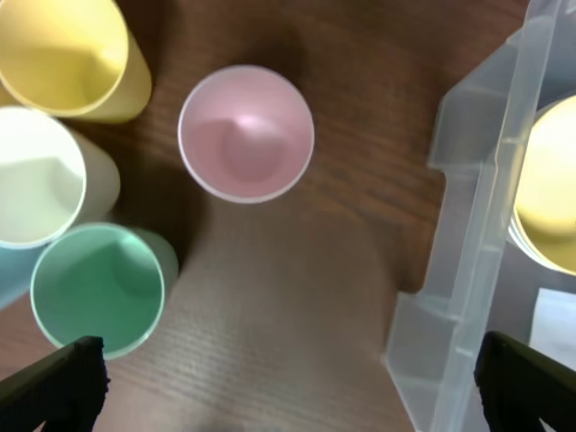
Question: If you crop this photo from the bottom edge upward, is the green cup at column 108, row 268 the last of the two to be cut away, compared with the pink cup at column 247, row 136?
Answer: no

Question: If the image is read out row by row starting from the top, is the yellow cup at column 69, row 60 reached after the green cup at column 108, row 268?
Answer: no

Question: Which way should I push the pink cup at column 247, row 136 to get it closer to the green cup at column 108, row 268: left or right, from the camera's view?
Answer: left

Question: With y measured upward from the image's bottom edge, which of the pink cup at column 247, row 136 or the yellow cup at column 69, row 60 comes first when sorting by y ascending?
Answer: the pink cup

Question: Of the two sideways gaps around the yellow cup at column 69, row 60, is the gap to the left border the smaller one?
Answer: yes

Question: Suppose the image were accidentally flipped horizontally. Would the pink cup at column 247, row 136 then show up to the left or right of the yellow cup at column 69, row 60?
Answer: left

